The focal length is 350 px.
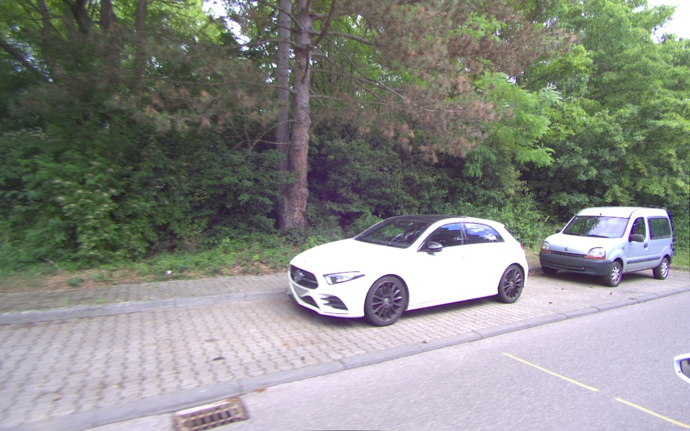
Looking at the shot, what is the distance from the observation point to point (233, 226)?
28.7 ft

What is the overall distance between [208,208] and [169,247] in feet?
3.88

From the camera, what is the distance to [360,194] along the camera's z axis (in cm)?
1037

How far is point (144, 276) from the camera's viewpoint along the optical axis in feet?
20.5

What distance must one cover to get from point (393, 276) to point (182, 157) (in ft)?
18.0

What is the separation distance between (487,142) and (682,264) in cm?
690

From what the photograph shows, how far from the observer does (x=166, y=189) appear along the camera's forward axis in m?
7.47

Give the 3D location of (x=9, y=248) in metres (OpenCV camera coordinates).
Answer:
(-5.76, 0.50, 6.04)

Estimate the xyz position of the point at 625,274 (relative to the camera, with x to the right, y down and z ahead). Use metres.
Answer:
(7.35, 1.43, 9.37)

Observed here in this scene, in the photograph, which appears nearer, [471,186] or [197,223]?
[197,223]

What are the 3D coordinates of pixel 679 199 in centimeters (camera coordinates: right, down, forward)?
(1164, -63, 1243)

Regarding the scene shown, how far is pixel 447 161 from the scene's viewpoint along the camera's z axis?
13.9 metres

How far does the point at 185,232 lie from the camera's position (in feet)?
25.6

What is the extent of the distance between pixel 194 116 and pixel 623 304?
26.1 feet

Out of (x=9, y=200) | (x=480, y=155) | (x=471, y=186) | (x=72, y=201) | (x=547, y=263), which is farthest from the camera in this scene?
(x=471, y=186)

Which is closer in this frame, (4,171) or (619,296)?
(4,171)

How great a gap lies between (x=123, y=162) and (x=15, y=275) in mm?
2562

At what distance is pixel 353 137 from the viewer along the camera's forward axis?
400 inches

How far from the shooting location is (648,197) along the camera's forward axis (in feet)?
44.1

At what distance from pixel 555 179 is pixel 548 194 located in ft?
3.05

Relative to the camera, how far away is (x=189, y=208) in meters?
8.20

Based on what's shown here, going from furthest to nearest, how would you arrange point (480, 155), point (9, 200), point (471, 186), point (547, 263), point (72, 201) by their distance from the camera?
1. point (471, 186)
2. point (480, 155)
3. point (547, 263)
4. point (9, 200)
5. point (72, 201)
